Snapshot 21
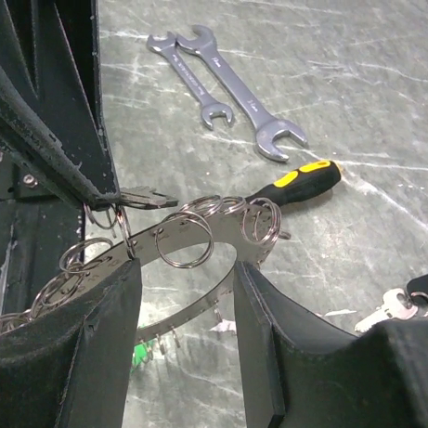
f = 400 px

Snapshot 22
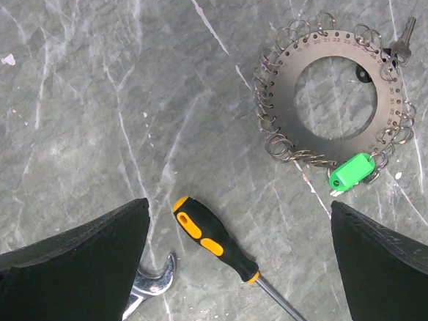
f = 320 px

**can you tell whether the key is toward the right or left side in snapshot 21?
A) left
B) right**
B)

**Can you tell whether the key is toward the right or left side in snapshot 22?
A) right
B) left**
A)

